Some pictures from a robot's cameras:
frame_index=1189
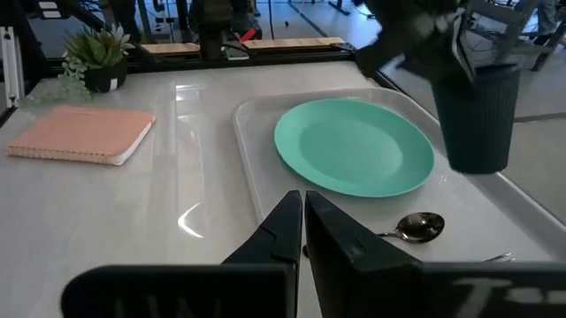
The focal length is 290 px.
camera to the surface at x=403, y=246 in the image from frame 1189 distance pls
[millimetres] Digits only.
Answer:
327
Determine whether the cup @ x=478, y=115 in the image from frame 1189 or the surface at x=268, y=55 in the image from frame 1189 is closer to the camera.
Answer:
cup @ x=478, y=115 in the image from frame 1189
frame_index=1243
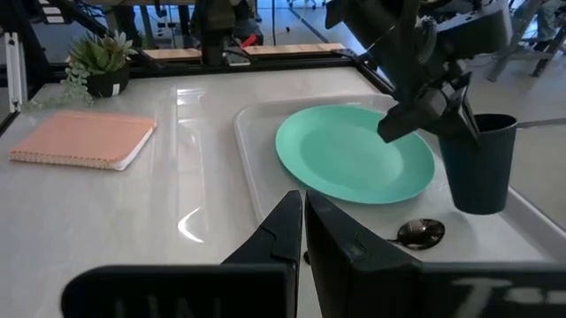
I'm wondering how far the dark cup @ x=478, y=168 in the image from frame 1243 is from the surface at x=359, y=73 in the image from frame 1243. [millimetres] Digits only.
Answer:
466
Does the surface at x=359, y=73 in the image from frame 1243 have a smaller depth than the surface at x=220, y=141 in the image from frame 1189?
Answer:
No
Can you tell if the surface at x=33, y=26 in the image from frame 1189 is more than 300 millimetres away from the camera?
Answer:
Yes
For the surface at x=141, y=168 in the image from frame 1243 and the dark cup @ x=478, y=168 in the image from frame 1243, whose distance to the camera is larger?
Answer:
surface at x=141, y=168 in the image from frame 1243
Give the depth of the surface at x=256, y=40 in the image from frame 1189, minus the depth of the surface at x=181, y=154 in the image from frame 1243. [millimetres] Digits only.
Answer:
330
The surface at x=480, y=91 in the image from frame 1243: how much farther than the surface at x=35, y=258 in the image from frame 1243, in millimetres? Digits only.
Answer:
2233
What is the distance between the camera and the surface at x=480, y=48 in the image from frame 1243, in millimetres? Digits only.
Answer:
248
